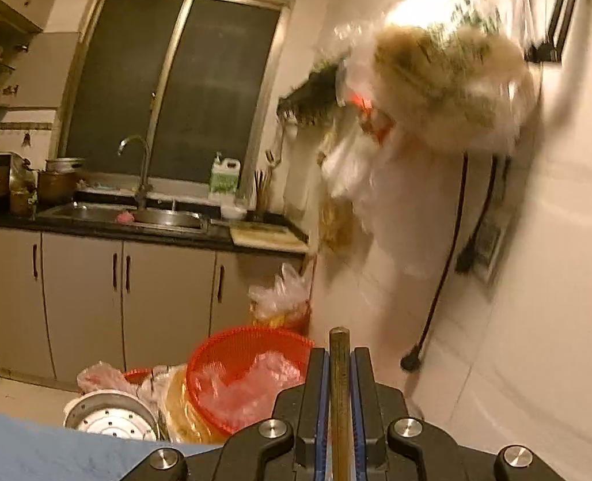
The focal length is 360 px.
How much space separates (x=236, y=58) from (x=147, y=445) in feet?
6.065

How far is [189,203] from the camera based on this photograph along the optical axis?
1.718 metres

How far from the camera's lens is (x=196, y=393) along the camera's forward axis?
2.002 ft

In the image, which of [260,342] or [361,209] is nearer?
[361,209]

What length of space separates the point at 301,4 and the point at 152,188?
1256 millimetres

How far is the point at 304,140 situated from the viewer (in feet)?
4.975

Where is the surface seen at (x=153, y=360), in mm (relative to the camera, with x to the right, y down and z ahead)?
(-603, 479, 1325)

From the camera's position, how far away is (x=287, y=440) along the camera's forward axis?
0.234 ft

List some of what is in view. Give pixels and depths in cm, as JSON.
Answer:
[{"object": "wooden chopstick", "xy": [341, 469], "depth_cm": 9.7}, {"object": "red basket", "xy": [244, 377], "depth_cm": 62.3}, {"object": "steel pot lid", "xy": [110, 415], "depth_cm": 67.4}]

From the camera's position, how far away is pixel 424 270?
0.530 metres

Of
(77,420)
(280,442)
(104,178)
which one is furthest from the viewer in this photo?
(104,178)

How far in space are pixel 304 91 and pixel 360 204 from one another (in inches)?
34.86

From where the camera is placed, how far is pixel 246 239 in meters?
1.265

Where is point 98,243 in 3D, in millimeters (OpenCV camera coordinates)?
(-744, 0, 1179)

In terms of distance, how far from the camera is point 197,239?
4.150 ft

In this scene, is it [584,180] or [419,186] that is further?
[419,186]

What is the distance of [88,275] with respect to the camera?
1.192m

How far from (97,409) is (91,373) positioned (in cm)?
8.7
